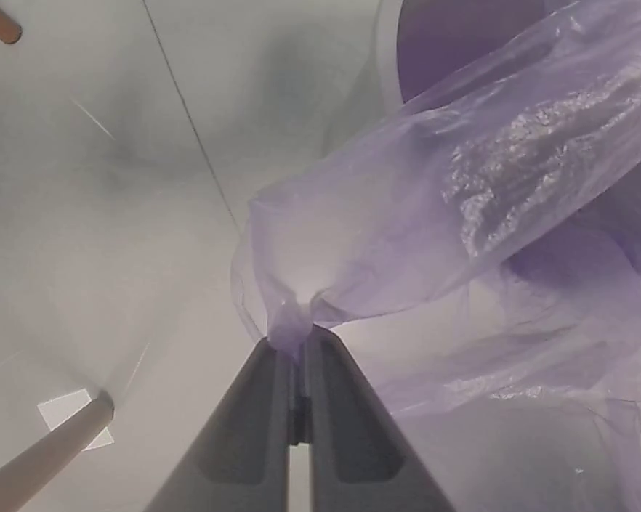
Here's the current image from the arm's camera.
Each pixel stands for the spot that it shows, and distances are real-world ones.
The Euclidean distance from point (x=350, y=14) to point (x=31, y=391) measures 56cm.
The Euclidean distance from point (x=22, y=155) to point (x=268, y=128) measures 27cm.
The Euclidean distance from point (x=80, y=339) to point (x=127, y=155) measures 19cm.
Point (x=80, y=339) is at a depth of 35cm.
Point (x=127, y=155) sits 35cm from the camera.
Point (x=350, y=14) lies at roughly 38cm from the camera.
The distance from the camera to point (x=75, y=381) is 35cm.
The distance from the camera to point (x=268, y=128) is 37cm.
